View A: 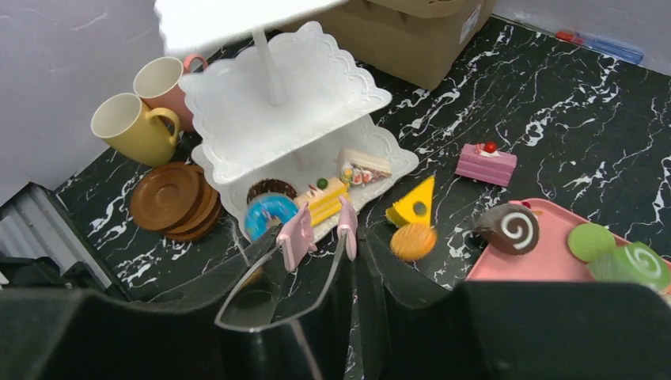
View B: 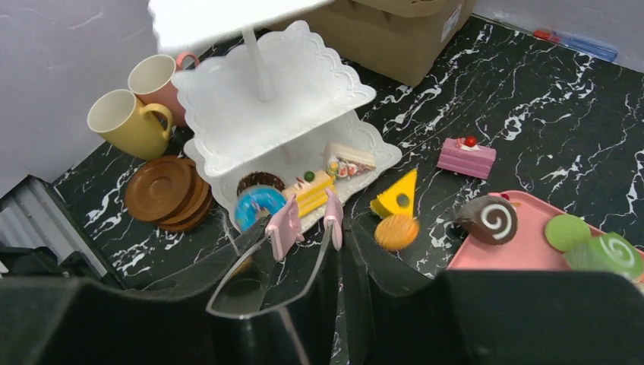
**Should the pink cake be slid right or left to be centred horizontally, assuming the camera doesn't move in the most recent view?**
Left

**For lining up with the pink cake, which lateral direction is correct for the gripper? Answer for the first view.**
Right

